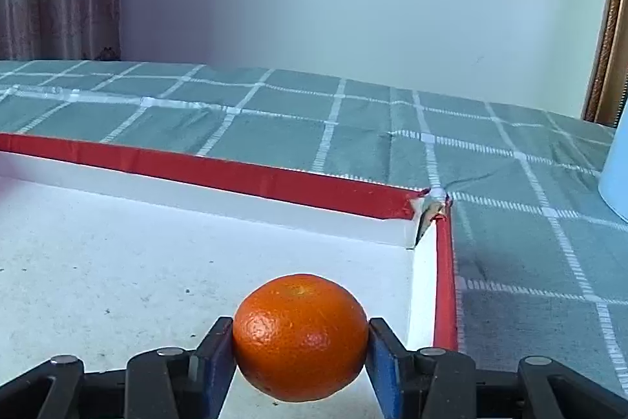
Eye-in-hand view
If you swept your gaze across the photo from one side edge to the other, which edge, left or right, should you start from to reach the teal cloth at (504, 171) as late as possible?
=> left
If the robot was trying to centre the teal cloth at (504, 171), did its aim overshoot to the left?
=> yes
